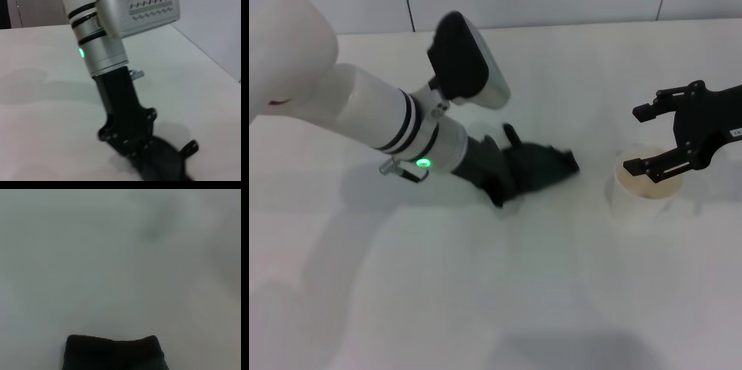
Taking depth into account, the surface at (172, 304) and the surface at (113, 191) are three inches apart.
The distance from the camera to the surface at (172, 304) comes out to ten inches.
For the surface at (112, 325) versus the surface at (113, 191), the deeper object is the surface at (113, 191).
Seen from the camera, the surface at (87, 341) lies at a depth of nine inches.
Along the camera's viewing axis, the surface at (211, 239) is eleven inches out.
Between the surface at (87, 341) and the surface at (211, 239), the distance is three inches.
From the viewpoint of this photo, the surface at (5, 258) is ten inches away.
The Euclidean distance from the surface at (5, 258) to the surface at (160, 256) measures three inches.
